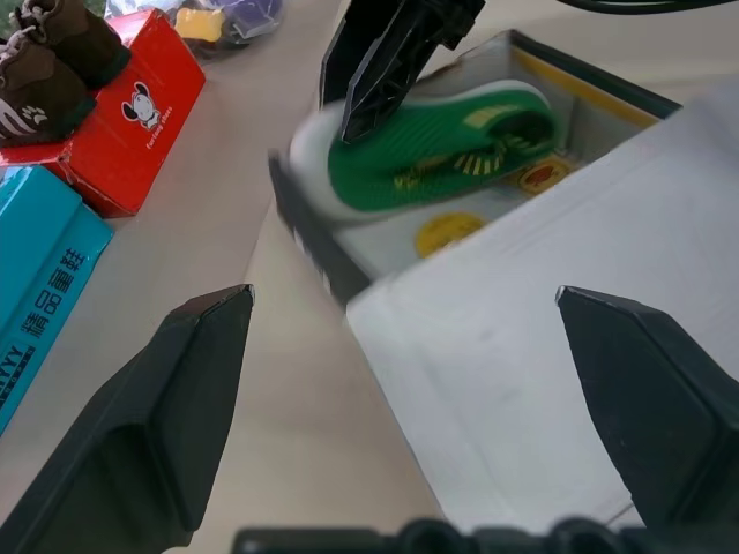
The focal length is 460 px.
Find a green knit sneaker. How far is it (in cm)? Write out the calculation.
Pixel: (442, 147)
Edge pixels: (417, 100), (431, 199)
Span in the image = √((431 - 417)² + (199 - 100)²) = 100 px
True span ≈ 5.3 cm
Depth = focal length · true span / span in the image = 460 · 5.3 / 100 = 24.4 cm
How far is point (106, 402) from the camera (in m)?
0.062
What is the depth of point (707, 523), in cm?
6.3
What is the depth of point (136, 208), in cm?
38.6
